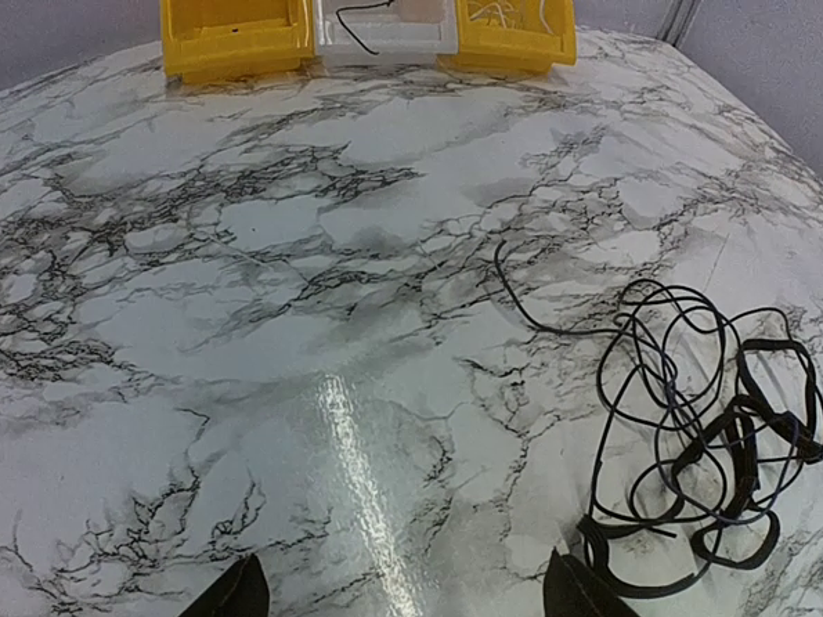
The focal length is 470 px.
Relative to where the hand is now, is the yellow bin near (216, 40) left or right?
left
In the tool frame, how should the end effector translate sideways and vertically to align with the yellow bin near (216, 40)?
left by 14.7 centimetres and up by 17.8 centimetres
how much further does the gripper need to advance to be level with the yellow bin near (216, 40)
30.3 centimetres
